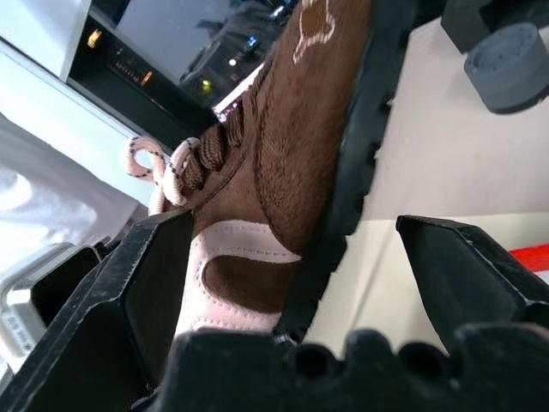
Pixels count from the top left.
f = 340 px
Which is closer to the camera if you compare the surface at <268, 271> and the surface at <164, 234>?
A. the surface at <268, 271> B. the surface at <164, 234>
B
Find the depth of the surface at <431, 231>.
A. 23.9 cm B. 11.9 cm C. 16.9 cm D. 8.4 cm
D
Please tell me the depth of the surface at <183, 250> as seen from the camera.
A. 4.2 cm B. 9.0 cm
B
